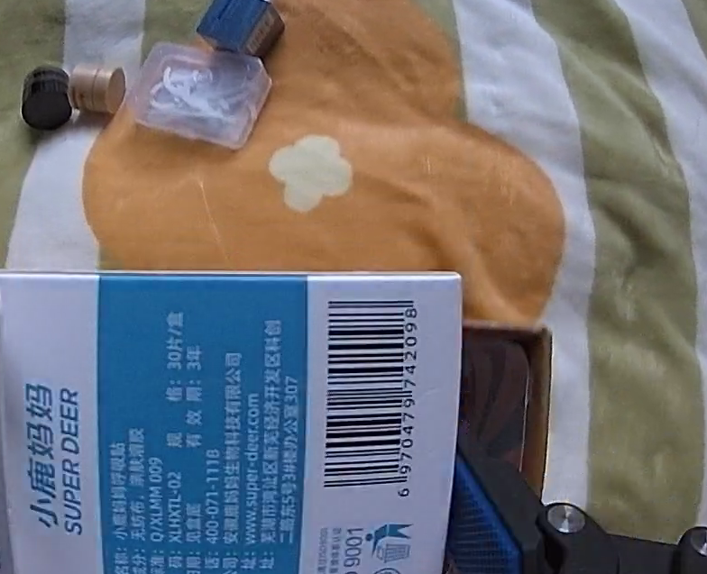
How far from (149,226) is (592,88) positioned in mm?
286

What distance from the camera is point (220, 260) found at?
28.5 centimetres

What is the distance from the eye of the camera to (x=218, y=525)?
85mm

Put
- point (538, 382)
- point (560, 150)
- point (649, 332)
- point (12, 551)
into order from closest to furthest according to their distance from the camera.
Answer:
point (12, 551)
point (538, 382)
point (649, 332)
point (560, 150)

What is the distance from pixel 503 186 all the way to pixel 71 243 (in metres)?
0.250

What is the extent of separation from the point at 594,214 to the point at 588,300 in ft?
0.156

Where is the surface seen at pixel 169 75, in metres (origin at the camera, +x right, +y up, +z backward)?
(-0.116, 0.140, -0.328)

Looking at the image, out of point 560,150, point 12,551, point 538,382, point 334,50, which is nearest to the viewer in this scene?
point 12,551

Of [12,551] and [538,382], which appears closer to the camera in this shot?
[12,551]

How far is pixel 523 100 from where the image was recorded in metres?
0.312

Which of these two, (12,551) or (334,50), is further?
(334,50)

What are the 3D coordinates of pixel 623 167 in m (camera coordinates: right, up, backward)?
(0.163, 0.065, -0.293)

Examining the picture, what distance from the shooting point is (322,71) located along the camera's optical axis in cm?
32.7

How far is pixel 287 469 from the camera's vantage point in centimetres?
8.7

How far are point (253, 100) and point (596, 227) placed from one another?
0.703ft

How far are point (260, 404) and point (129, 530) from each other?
0.105ft

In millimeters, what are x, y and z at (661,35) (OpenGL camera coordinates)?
(235, 168, -323)

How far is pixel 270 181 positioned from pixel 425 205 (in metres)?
0.086

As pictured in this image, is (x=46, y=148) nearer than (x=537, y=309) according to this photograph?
No

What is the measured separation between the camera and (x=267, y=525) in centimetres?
8.7

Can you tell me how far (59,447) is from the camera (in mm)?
79

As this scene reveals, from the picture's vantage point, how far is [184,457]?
0.275ft

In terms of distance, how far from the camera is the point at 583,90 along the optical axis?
0.311 m
